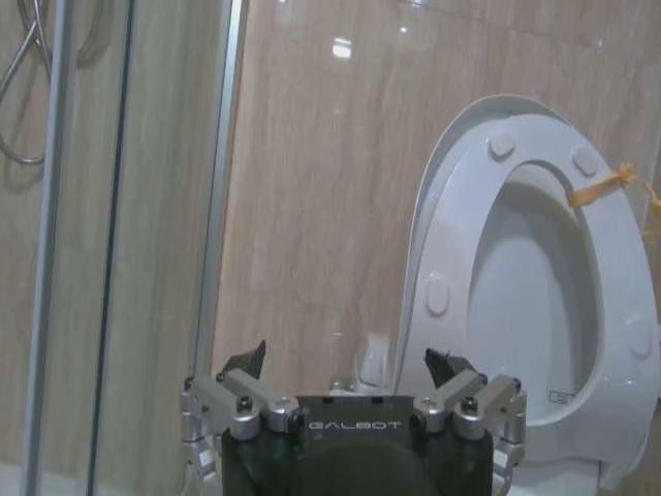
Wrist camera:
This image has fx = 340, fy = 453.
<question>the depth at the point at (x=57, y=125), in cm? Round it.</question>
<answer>35 centimeters</answer>
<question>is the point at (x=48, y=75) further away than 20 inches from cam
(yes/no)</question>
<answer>yes</answer>
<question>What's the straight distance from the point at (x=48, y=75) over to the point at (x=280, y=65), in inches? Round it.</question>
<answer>22 inches</answer>
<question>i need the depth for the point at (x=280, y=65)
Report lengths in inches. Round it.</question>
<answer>32 inches</answer>
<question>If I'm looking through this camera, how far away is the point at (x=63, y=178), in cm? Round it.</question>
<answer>34 centimeters</answer>
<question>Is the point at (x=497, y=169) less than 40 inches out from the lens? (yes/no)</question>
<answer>yes</answer>
